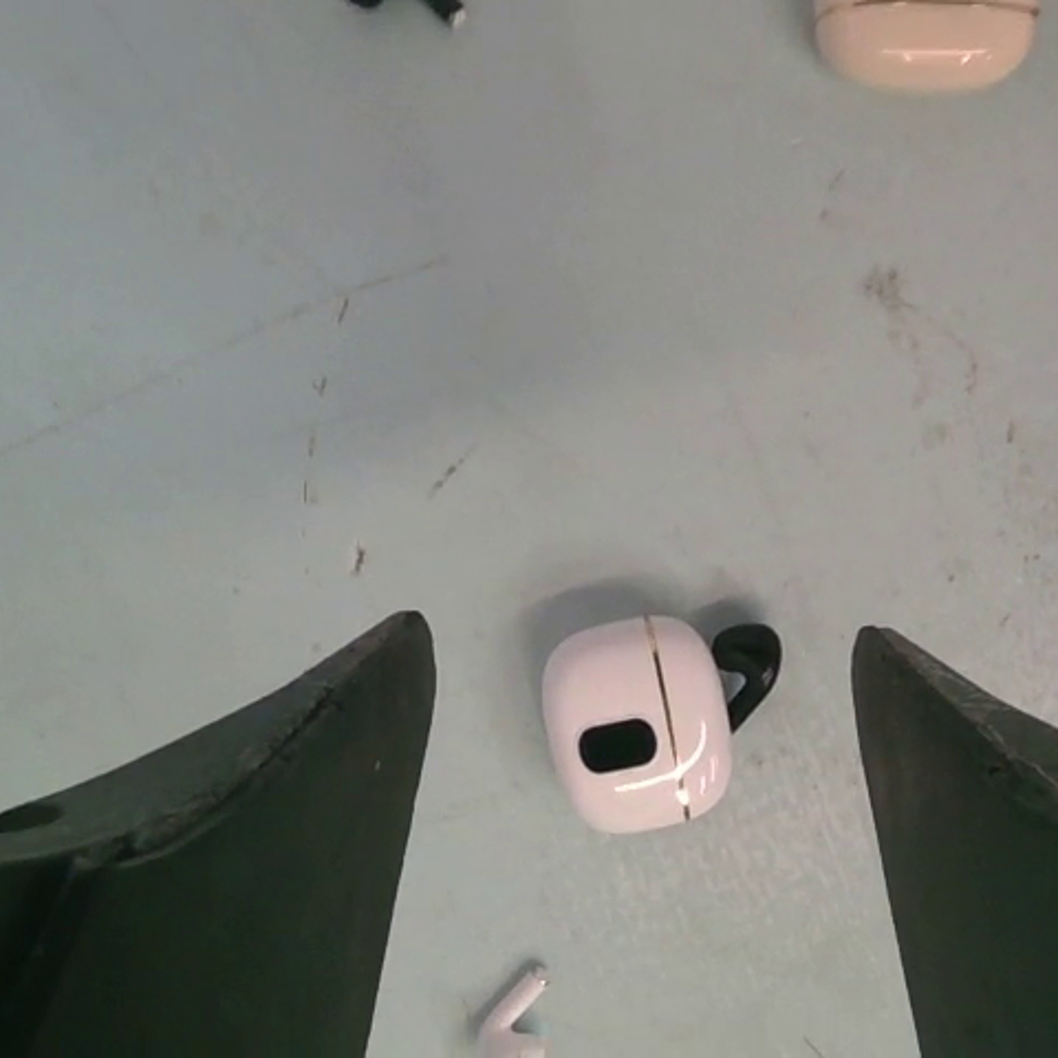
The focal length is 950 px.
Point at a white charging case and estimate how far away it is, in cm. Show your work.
Location: (638, 726)
Opposite edges: (617, 622), (658, 827)
Apparent size = √((658 - 617)² + (827 - 622)²) = 209 px
Physical size ≈ 5.2 cm
Distance = focal length · physical size / apparent size = 950 · 5.2 / 209 = 23.6 cm
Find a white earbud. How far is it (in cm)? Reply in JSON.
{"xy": [534, 981], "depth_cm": 25.7}
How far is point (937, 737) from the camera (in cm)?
10.7
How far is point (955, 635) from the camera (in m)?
0.260
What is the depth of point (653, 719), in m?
0.229
